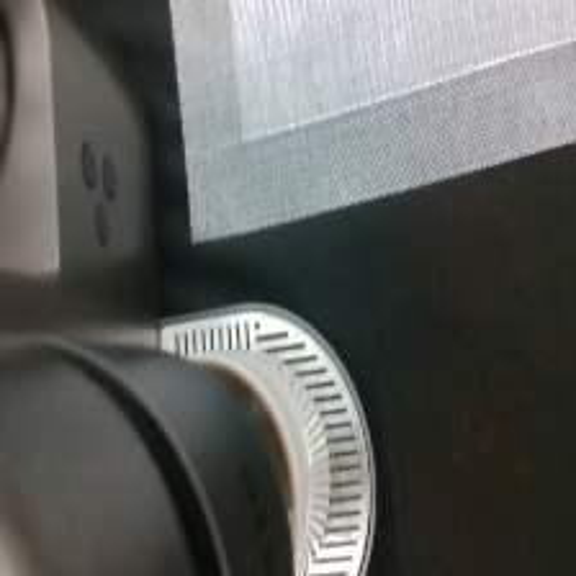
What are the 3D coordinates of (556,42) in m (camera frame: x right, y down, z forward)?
(0.159, -0.100, 0.391)

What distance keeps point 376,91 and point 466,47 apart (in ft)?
0.191

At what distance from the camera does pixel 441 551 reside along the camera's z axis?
383 mm

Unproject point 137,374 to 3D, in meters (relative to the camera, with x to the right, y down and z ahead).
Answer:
(-0.037, 0.013, 0.146)

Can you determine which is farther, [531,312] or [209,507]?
[531,312]

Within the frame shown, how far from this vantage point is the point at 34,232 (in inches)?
11.50

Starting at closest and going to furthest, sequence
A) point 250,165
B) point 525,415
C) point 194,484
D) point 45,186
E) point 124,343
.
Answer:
point 194,484 < point 45,186 < point 124,343 < point 525,415 < point 250,165

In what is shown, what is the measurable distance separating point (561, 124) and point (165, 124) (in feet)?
0.831

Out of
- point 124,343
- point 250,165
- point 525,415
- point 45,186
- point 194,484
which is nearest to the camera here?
point 194,484

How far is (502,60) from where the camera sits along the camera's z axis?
0.396 metres

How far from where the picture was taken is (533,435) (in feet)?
1.241

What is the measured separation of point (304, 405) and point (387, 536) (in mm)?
77

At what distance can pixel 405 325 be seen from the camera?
39.5cm

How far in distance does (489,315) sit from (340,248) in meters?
0.095

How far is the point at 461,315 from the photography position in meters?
0.390

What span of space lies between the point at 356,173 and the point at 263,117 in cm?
6.7

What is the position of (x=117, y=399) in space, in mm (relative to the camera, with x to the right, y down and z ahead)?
(-38, 16, 133)

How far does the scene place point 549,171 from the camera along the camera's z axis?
38.6cm

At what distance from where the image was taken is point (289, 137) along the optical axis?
416mm

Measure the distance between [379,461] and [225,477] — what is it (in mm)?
251

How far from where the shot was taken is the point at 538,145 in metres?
0.388

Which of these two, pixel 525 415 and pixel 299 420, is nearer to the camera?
pixel 299 420
